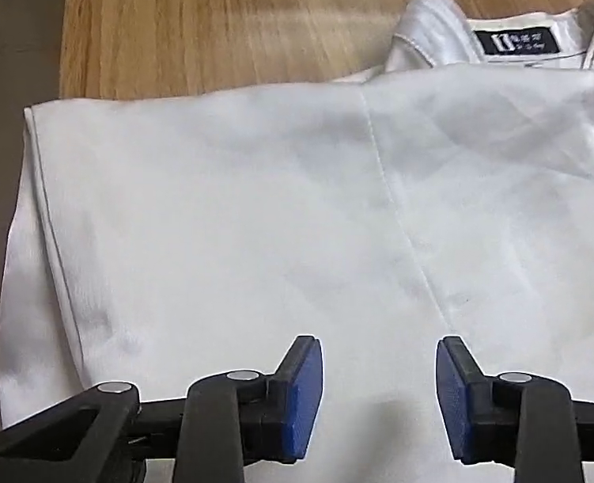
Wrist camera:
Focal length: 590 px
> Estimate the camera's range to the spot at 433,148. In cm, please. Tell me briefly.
Close to 23.5cm.
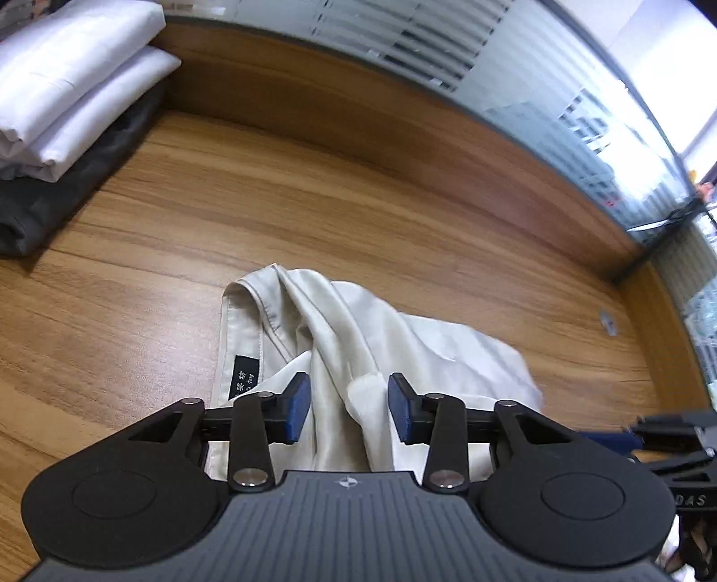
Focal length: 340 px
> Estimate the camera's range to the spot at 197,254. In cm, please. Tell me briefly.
Close to 25.9cm.
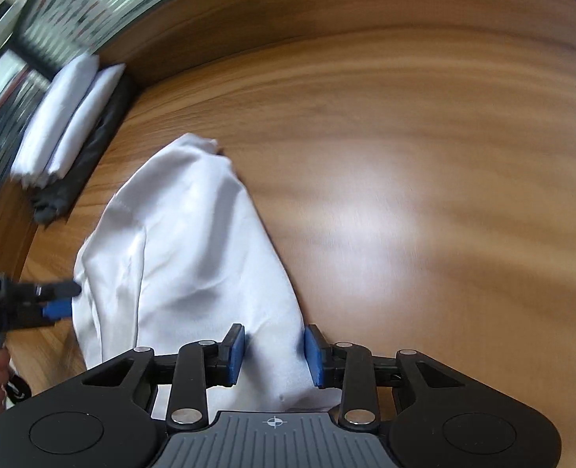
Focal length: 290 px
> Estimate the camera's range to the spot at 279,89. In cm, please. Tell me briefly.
Close to 27.5cm.
